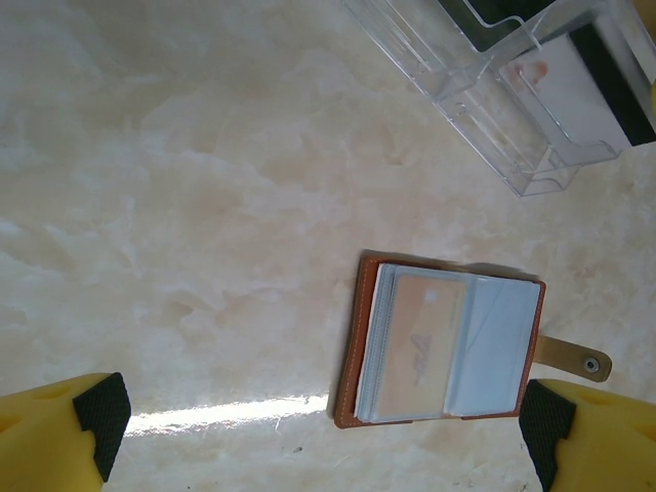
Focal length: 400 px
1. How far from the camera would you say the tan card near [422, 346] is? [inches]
9.9 inches
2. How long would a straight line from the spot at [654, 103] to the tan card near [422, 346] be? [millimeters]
179 millimeters
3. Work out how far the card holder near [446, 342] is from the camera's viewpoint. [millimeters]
258 millimeters
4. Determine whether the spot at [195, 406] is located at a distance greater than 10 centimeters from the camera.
yes
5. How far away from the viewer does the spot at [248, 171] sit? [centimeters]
20.4 centimeters
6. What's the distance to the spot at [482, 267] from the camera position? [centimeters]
27.7 centimeters
